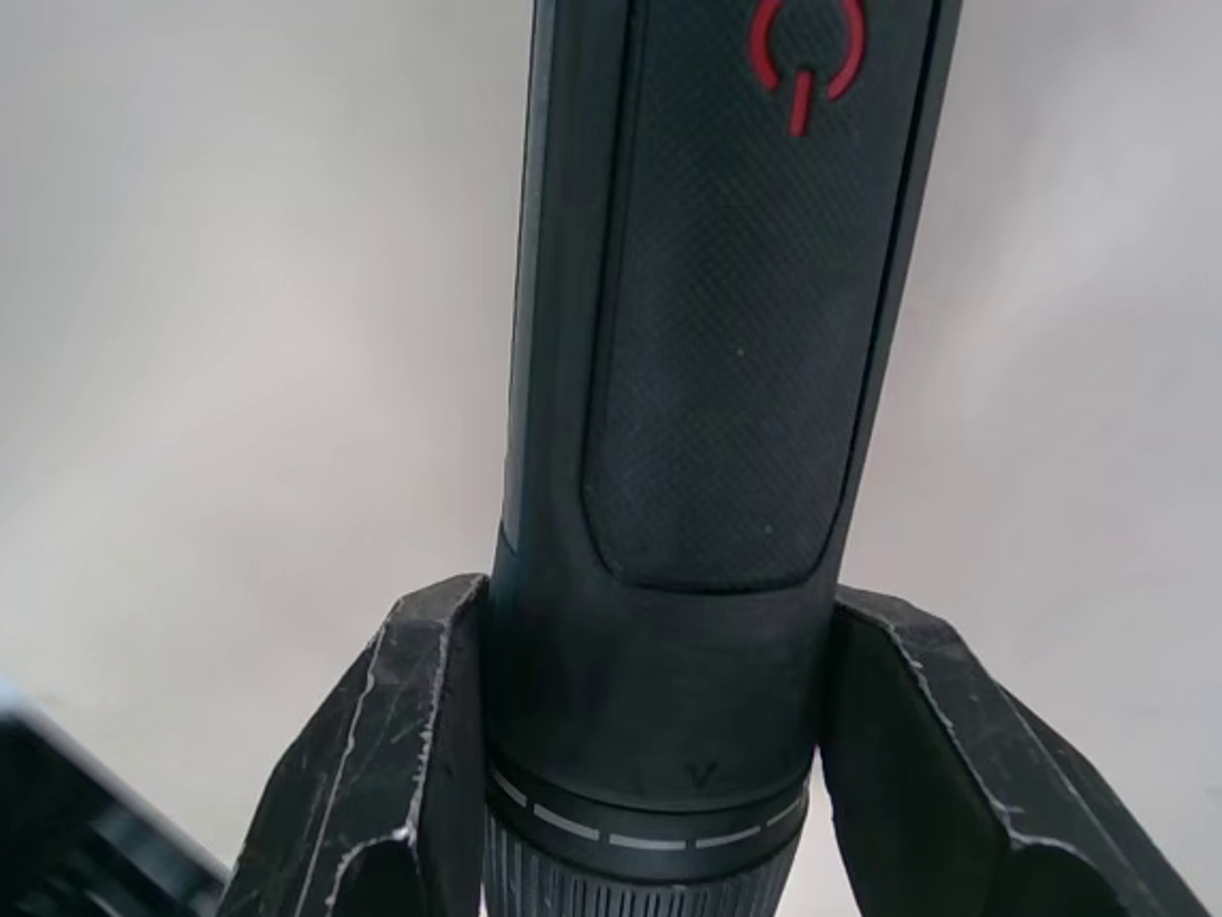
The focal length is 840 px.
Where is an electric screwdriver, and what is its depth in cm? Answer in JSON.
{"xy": [729, 150], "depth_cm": 6.0}
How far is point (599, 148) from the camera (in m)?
0.062
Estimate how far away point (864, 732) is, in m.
0.081
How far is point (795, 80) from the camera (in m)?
0.059
